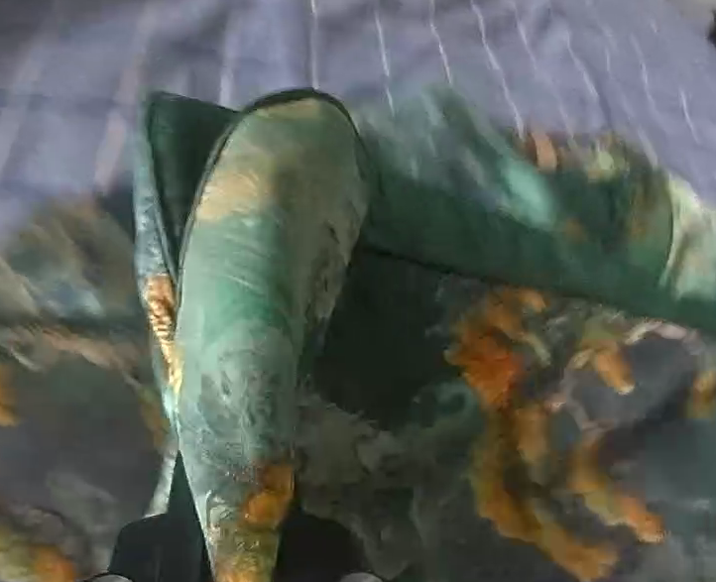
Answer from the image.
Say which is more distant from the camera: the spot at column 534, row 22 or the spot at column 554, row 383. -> The spot at column 534, row 22.
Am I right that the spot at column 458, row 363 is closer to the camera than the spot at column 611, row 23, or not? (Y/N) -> Y.
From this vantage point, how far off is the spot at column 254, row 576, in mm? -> About 82 mm.
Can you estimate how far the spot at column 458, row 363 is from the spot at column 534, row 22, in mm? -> About 401 mm.
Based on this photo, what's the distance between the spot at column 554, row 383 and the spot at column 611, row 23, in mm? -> About 538 mm.
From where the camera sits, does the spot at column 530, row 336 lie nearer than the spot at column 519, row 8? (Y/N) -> Y.
